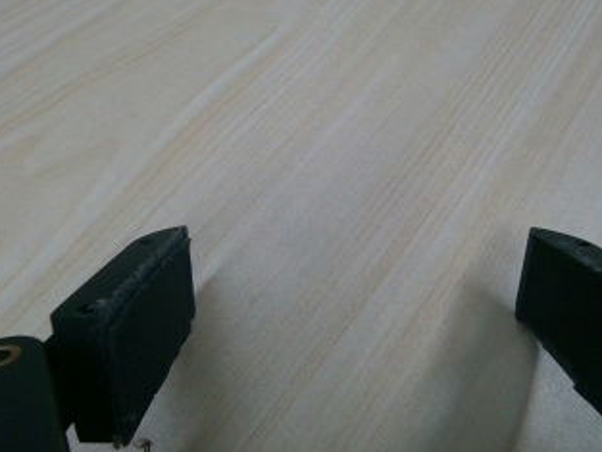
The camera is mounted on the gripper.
In this image, the depth of point [181, 389] is roughly 0.096 meters.
The vector from point [574, 16] to point [460, 129] has a length of 0.077 meters.
Point [460, 129] is farther from the camera than point [462, 391] by 0.035 meters.
Point [200, 193] is farther from the camera than point [476, 420] by 0.029 meters.
Seen from the camera, point [504, 37] lies at a depth of 0.148 meters.
The camera's distance to point [574, 16] comes out to 0.153 meters.
As the crow flies, point [462, 391] to point [200, 193] is 0.085 meters.
